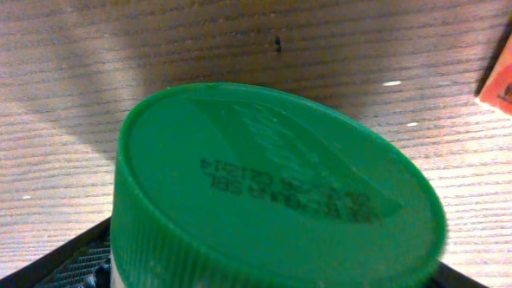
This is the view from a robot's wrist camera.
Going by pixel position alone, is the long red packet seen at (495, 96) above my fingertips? Yes
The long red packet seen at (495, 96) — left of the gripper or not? No
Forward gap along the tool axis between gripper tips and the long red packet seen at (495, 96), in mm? About 6 mm
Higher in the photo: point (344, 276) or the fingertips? The fingertips
